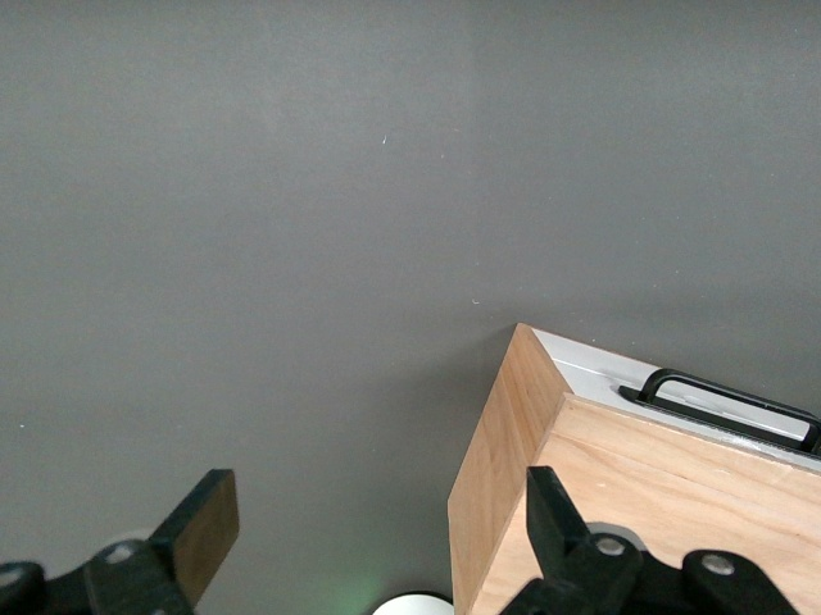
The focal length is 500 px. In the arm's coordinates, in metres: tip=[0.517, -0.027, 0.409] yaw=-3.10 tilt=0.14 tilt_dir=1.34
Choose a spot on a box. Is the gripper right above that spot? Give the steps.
Box: at (515, 473)
Going straight down, the gripper lands at: (419, 285)
Offset right in the image ≈ 0.086 m
Offset up in the image ≈ -0.137 m
Image right, in the arm's axes = (cos(yaw), sin(yaw)) = (cos(-3.10), sin(-3.10)) = (-0.999, -0.042)
Image up, in the arm's axes = (-sin(yaw), cos(yaw)) = (0.042, -0.999)
Move = offset right · image right + offset up · image up = 0.086 · (-0.999, -0.042) + (-0.137) · (0.042, -0.999) = (-0.092, 0.133) m
Goal = tip + move = (0.517, -0.027) + (-0.092, 0.133) = (0.425, 0.106) m
Distance to move = √((-0.092)² + 0.133²) = 0.162 m
Lined up (within 0.02 m)? 0.162 ≥ 0.02, so no
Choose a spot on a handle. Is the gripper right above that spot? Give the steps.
Handle: at (731, 399)
Going straight down, the gripper lands at: (419, 285)
Offset right in the image ≈ 0.296 m
Offset up in the image ≈ -0.091 m
Image right, in the arm's axes = (cos(yaw), sin(yaw)) = (cos(-3.10), sin(-3.10)) = (-0.999, -0.042)
Image up, in the arm's axes = (-sin(yaw), cos(yaw)) = (0.042, -0.999)
Move = offset right · image right + offset up · image up = 0.296 · (-0.999, -0.042) + (-0.091) · (0.042, -0.999) = (-0.300, 0.078) m
Goal = tip + move = (0.517, -0.027) + (-0.300, 0.078) = (0.217, 0.051) m
Distance to move = √((-0.300)² + 0.078²) = 0.310 m
Lined up (within 0.02 m)? 0.310 ≥ 0.02, so no
